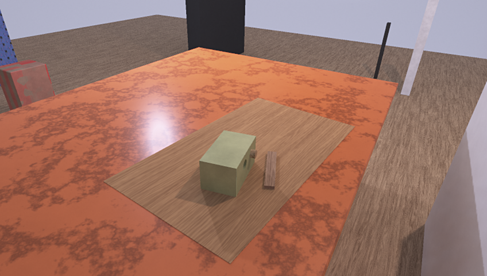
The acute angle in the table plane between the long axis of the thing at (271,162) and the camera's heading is 6°.
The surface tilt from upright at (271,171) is 90°.
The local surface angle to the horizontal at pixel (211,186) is 90°.
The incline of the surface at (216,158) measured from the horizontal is 0°.
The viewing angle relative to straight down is 60°.
